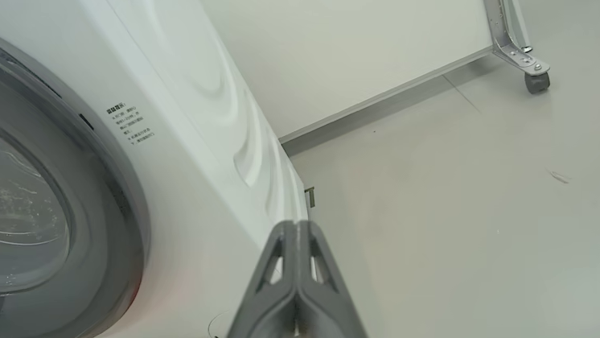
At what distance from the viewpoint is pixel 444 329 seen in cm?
48.3

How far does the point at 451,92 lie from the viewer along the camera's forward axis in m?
0.989

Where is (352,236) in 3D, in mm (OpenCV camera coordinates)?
(94, 124, 722)

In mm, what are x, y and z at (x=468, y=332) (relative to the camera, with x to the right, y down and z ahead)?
(204, 198, 463)

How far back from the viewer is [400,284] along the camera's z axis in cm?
57.7

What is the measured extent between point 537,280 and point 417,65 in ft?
1.884

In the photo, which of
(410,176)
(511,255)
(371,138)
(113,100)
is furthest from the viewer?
(371,138)

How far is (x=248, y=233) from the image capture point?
1.501 ft

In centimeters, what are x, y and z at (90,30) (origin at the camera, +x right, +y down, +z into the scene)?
(-18.4, -12.0, 35.3)

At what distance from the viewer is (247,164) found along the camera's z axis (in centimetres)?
59.2

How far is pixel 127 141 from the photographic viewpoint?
395mm

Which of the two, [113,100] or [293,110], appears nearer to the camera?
[113,100]

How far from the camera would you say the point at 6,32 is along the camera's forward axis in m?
0.343

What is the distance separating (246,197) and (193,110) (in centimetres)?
12.5

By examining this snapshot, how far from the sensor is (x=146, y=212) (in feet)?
1.366

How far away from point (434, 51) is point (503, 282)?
1.859ft

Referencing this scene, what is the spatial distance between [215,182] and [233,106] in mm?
273

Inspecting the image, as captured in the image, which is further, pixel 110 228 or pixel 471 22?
pixel 471 22

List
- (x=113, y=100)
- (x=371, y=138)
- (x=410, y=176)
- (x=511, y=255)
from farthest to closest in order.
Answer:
(x=371, y=138), (x=410, y=176), (x=511, y=255), (x=113, y=100)

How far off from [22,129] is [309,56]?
0.644 metres

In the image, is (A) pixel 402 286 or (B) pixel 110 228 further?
(A) pixel 402 286

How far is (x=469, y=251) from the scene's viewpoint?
0.569 m

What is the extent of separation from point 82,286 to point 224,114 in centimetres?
30.8
